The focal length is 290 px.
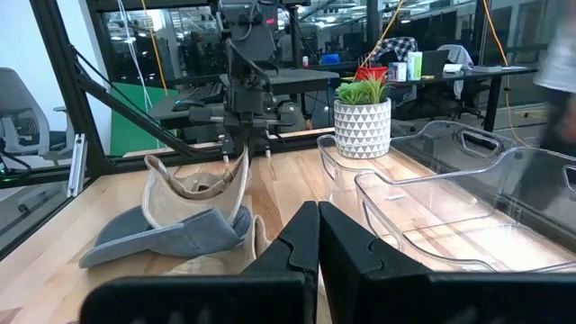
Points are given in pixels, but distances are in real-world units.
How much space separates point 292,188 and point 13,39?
2.912 meters

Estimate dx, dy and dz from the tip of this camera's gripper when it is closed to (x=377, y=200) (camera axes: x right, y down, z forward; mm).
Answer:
(130, 42, 381)

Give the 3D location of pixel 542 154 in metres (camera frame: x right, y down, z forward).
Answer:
(0.338, -0.014, 0.394)

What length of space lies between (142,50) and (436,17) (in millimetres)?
3548

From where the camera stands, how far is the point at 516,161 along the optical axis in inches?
17.02

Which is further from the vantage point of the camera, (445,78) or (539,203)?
(445,78)

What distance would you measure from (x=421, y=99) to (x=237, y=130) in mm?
3364

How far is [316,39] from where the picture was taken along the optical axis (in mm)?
3824

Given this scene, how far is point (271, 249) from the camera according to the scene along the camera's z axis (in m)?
0.068

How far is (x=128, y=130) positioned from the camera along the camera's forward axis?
2.897 metres

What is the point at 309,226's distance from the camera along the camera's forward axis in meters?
0.082

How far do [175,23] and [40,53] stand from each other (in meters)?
1.477

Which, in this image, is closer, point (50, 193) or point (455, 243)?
point (455, 243)

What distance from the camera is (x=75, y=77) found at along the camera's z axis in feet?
2.007

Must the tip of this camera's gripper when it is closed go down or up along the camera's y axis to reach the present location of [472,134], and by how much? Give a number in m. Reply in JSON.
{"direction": "up", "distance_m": 0.070}

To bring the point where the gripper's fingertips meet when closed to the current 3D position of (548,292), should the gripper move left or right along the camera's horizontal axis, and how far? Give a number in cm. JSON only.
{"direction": "right", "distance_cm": 2.0}

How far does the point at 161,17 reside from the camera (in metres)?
3.396

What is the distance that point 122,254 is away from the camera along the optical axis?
345mm

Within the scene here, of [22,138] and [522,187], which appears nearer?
[522,187]

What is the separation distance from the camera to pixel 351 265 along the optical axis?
0.066 meters

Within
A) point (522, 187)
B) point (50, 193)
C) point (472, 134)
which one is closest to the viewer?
point (522, 187)

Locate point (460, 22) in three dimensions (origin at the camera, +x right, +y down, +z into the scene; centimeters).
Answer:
(202.4, -172.2, 352.4)

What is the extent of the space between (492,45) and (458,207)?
3957 millimetres

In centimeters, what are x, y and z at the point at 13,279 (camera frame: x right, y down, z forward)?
(-35.7, 14.6, 37.0)

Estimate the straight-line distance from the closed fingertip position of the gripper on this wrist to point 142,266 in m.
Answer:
0.353

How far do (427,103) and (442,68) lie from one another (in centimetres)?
53.7

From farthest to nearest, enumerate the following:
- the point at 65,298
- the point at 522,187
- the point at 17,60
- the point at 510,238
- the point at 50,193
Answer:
1. the point at 17,60
2. the point at 50,193
3. the point at 522,187
4. the point at 510,238
5. the point at 65,298
